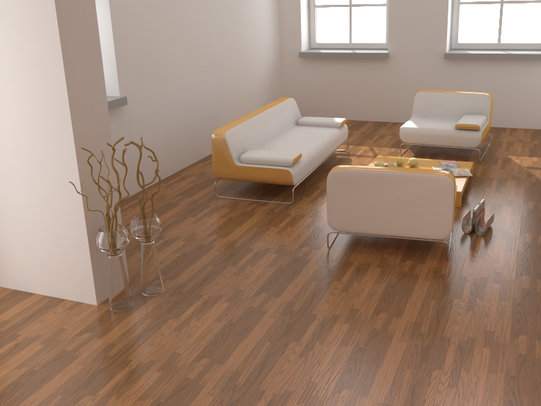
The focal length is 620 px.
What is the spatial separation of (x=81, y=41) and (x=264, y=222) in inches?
90.2

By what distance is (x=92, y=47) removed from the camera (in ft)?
12.3

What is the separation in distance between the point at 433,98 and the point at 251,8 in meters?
2.73

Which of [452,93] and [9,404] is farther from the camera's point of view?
[452,93]

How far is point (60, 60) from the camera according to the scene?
3542 mm

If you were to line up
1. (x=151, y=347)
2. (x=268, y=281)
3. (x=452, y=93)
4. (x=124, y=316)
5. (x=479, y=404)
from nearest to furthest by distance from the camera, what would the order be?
(x=479, y=404)
(x=151, y=347)
(x=124, y=316)
(x=268, y=281)
(x=452, y=93)

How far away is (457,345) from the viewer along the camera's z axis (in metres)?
3.44

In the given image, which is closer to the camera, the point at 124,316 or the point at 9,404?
the point at 9,404

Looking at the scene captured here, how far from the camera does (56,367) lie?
341cm

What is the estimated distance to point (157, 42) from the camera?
6.32 m

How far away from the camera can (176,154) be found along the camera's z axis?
6.88 metres

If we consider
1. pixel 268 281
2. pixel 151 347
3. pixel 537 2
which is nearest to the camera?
pixel 151 347

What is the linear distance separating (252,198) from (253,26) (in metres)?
3.38

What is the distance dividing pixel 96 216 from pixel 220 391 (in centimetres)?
146

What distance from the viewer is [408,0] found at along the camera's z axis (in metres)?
8.31

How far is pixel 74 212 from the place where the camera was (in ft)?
12.7

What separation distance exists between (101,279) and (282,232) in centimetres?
161

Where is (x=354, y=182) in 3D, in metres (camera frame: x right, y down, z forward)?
(0.61, -0.15, 4.46)

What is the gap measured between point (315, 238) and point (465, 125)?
2.77 m

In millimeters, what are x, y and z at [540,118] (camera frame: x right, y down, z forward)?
(3601, -1132, 8136)

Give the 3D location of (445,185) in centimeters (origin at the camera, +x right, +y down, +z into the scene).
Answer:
(121, -12, 426)

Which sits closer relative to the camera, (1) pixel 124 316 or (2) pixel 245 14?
(1) pixel 124 316

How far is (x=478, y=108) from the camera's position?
719cm
